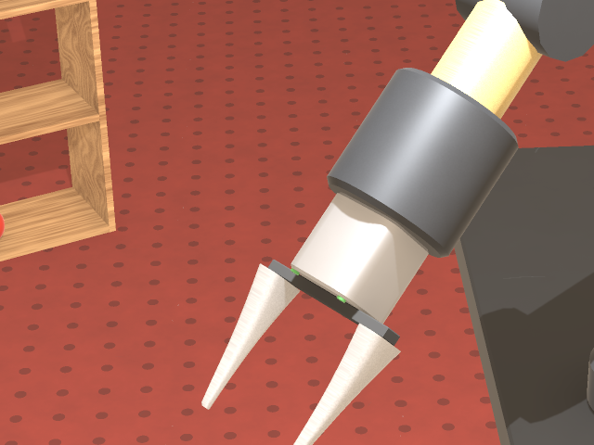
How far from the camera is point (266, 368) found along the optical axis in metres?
2.333

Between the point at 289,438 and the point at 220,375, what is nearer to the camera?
the point at 220,375

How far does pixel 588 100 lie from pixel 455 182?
229.6cm

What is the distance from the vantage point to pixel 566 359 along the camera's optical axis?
3.670 ft

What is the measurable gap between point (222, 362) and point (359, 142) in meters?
0.134

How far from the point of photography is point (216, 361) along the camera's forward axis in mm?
2352

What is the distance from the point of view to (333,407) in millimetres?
822

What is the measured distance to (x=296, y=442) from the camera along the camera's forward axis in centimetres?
82.6

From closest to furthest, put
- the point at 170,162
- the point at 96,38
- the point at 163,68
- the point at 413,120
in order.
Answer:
the point at 413,120
the point at 96,38
the point at 170,162
the point at 163,68

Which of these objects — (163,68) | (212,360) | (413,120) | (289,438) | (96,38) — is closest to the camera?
(413,120)

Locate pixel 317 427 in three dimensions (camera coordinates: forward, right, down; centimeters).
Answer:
(82.3, 1.0, 10.0)

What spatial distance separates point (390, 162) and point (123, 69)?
245.8 centimetres

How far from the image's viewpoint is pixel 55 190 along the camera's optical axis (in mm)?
2811

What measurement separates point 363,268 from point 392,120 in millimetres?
74

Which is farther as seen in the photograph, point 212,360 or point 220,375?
point 212,360

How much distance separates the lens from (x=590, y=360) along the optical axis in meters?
1.060

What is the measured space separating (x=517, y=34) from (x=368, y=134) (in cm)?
9.0

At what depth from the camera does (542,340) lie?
3.737 feet

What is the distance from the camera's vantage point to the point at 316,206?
8.995ft

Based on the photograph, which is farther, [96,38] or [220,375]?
[96,38]

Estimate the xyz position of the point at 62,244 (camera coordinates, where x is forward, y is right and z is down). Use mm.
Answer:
(2650, -365, 34)

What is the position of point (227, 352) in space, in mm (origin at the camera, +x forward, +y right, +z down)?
(869, -35, 67)

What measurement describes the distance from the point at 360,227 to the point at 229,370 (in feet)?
0.338
